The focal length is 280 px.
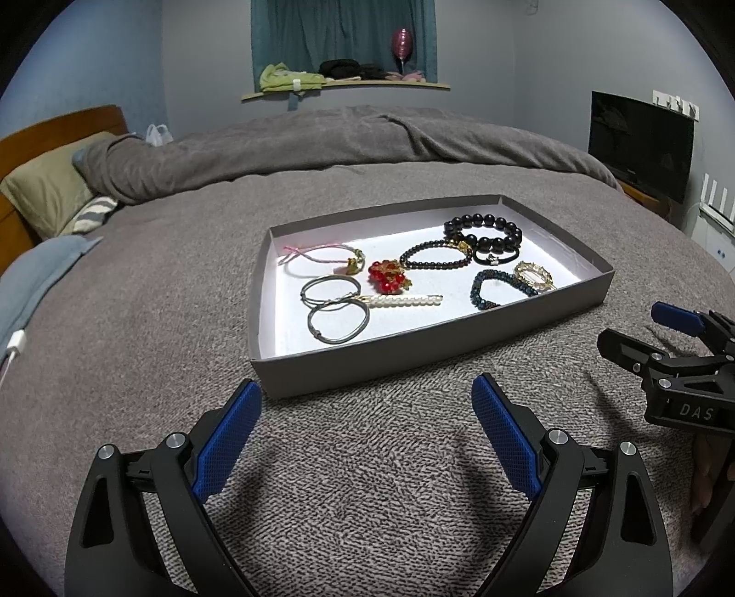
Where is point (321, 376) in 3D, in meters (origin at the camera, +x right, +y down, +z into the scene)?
(-0.025, 0.040, 0.149)

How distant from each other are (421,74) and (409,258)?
7.874ft

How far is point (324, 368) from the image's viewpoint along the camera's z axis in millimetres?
145

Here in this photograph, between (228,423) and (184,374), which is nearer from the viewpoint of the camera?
(228,423)

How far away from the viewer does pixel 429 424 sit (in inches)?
5.40

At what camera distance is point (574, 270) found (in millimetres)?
229

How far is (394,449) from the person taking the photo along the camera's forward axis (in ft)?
0.419

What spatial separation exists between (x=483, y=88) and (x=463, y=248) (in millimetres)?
2432

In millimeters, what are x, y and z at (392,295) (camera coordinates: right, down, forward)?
(21, -7, 229)

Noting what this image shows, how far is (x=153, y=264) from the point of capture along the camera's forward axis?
308 millimetres

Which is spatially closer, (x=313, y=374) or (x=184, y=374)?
(x=313, y=374)

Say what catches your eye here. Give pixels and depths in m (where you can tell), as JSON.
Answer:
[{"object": "pink cord bracelet", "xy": [317, 256]}, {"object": "shallow grey tray", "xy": [348, 362], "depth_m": 0.147}, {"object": "dark TV", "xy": [641, 142]}, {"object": "blue bead bracelet", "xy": [498, 286]}, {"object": "thin dark bead bracelet", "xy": [434, 256]}, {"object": "pearl hair clip", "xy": [399, 301], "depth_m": 0.216}]

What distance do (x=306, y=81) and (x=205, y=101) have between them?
798mm

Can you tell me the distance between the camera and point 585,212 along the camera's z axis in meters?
0.376

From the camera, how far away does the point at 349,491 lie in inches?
4.37

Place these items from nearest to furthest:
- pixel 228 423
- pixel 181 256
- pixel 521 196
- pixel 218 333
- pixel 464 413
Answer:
pixel 228 423 < pixel 464 413 < pixel 218 333 < pixel 181 256 < pixel 521 196

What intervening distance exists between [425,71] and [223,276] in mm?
2411

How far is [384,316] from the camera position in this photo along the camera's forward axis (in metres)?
0.209
